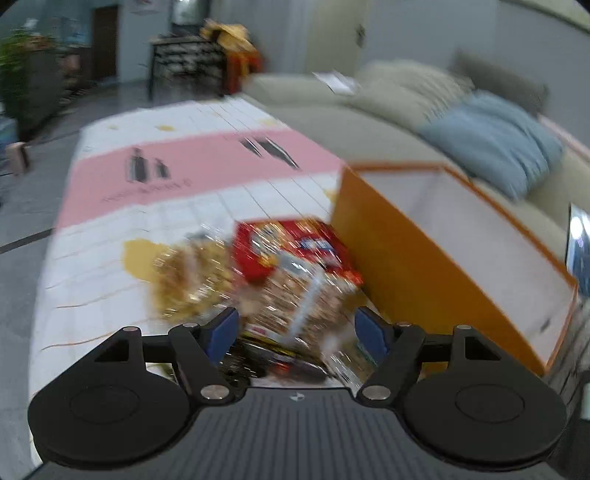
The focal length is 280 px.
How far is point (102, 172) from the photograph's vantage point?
1.407ft

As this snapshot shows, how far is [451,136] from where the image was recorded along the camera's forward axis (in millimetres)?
715

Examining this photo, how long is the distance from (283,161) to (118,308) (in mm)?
413

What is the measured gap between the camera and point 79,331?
19.8cm

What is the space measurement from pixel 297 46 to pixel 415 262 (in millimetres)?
2566

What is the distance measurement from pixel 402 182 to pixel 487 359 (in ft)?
1.070

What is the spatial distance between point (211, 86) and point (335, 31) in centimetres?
175.0

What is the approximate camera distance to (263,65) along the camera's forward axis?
2.350 m

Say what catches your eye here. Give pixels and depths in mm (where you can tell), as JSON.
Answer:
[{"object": "cracker bag", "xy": [302, 295], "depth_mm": 218}, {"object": "grey sofa", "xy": [369, 107], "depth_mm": 948}, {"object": "orange box", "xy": [443, 251]}, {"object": "red pack", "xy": [284, 247]}, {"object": "blue cushion", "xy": [490, 140], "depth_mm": 627}]

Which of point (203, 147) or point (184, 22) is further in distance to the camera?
point (184, 22)

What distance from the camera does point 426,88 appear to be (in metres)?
0.852

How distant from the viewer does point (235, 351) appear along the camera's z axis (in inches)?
7.99

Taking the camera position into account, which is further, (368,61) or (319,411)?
(368,61)

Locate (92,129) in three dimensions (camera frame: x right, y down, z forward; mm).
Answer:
(-652, -372, 640)

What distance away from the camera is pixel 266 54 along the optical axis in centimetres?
226.1

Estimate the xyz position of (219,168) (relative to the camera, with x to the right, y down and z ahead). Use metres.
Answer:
(-0.141, -0.141, 0.478)

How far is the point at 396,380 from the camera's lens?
0.210 ft

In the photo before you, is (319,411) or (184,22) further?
(184,22)
